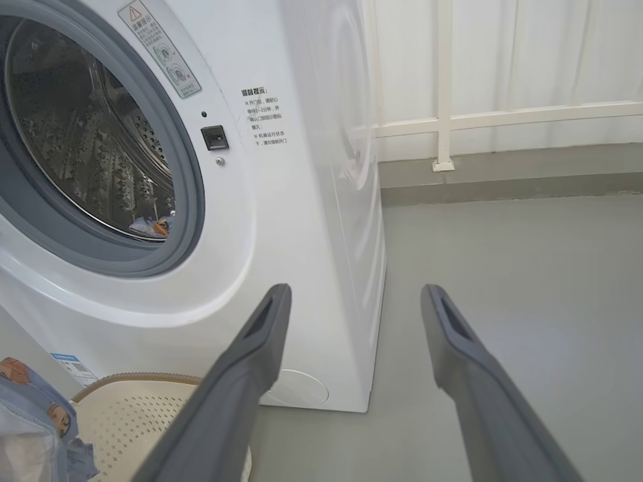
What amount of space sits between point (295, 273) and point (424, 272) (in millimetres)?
512

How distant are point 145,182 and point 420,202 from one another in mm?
796

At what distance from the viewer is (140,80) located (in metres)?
0.308

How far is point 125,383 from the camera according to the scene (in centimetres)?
51.8

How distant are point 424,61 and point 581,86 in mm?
476

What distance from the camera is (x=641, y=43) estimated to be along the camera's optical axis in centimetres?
81.5

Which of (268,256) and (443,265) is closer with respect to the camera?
(268,256)

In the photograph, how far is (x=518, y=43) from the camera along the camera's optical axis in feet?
2.855

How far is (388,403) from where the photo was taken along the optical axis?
1.742ft

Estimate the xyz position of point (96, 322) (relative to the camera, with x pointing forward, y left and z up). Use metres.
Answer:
(0.513, 0.340, -0.124)

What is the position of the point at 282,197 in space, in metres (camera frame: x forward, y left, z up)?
(0.320, 0.036, 0.041)

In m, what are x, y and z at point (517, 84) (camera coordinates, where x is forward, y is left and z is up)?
(0.939, -0.595, 0.477)

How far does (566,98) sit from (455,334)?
47.35 inches

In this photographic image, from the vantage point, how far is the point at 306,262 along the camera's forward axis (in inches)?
14.02

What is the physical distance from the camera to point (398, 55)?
0.954 meters

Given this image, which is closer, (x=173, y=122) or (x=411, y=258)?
(x=173, y=122)

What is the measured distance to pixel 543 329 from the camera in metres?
0.582

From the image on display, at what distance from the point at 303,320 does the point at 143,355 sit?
0.299 m

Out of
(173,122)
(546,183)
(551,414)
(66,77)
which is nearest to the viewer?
(173,122)

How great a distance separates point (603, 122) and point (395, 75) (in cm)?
73.5

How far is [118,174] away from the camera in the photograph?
585mm

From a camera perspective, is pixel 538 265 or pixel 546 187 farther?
pixel 546 187

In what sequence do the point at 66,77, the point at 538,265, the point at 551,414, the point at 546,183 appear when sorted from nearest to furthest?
the point at 551,414
the point at 66,77
the point at 538,265
the point at 546,183
